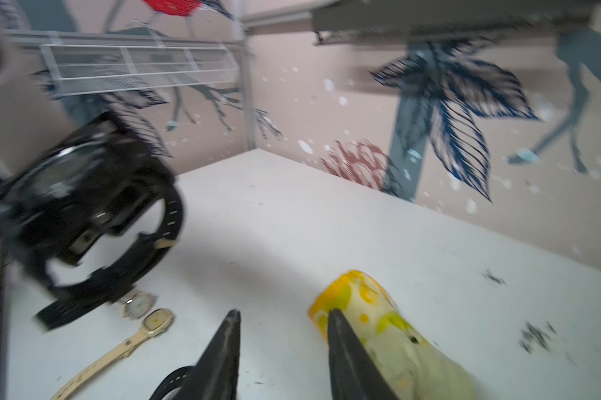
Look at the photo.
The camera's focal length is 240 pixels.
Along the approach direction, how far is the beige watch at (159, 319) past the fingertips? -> I'd say 6.1 in.
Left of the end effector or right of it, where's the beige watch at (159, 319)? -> Left, I think.
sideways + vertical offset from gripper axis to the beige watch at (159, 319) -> It's 6.9 in to the left and 8.6 in down.
